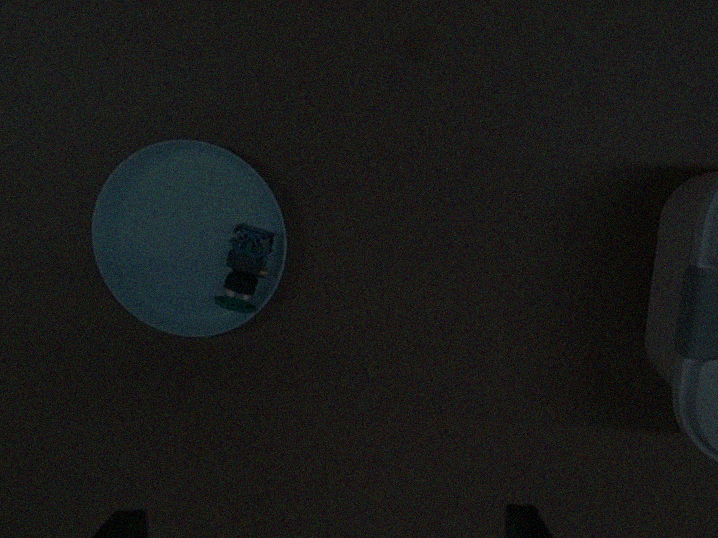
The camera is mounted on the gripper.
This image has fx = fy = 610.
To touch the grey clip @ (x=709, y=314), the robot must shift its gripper 24 centimeters right, 2 centimeters up and 25 centimeters forward.
